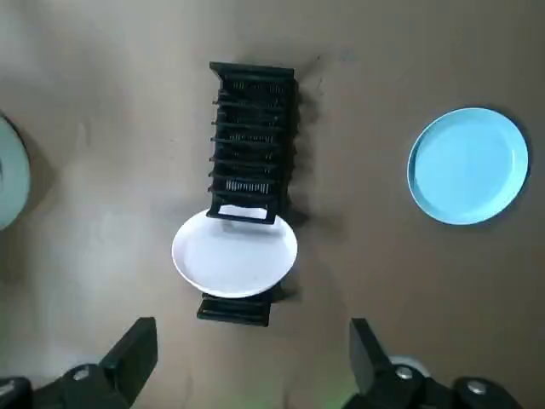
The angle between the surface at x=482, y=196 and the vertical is 87 degrees.
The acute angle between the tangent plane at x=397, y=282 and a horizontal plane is 0 degrees.
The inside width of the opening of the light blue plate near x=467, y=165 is 17.1 centimeters.
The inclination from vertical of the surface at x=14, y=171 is 8 degrees.
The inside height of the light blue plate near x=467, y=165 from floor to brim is 1.2 centimeters.
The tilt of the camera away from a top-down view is 12 degrees.
